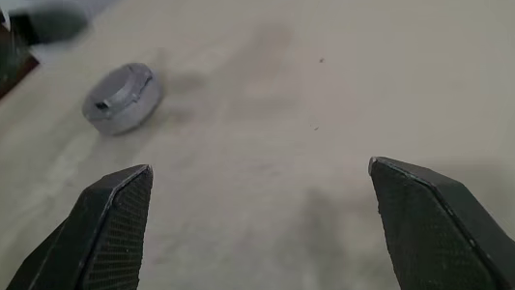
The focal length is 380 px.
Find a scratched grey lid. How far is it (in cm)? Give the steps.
Pixel: (124, 99)
Edge pixels: (95, 127), (151, 71)
Size in the image = √((151 - 95)² + (127 - 71)²) = 79 px
Real size ≈ 8.4 cm
Distance = focal length · real size / size in the image = 380 · 8.4 / 79 = 40.4 cm
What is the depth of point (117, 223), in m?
0.075
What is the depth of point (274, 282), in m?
0.212
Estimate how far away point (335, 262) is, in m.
0.203
